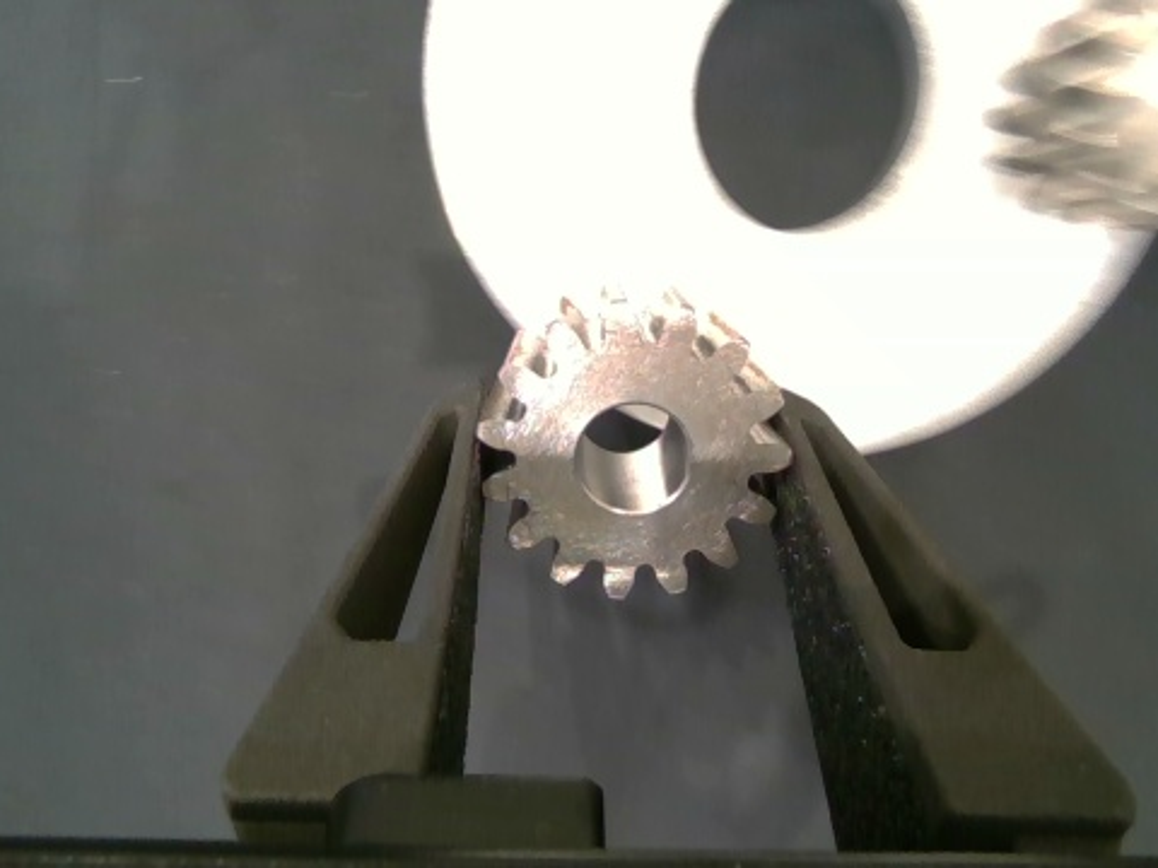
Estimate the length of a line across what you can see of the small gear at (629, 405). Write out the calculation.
Real size ≈ 3.9 cm
Opposite edges: (615, 291), (649, 566)
Size in pixels = √((649 - 615)² + (566 - 291)²) = 277 px
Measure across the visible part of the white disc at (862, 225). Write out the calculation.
Real size ≈ 12.7 cm
Opposite edges: (452, 225), (1086, 225)
Size in pixels = 1086 - 452 = 634 px
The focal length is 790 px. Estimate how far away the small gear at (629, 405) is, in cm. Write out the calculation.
Depth = focal length × real size / size in pixels = 790 × 3.9 / 277 = 11.1 cm
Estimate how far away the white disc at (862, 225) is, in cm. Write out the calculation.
Depth = focal length × real size / size in pixels = 790 × 12.7 / 634 = 15.8 cm
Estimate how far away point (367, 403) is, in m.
0.165
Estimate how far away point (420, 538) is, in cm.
9.6
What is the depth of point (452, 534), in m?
0.089
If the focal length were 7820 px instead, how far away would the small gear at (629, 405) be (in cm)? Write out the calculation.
Depth = focal length × real size / size in pixels = 7820 × 3.9 / 277 = 110.1 cm
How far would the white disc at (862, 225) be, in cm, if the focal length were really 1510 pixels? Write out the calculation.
Depth = focal length × real size / size in pixels = 1510 × 12.7 / 634 = 30.2 cm
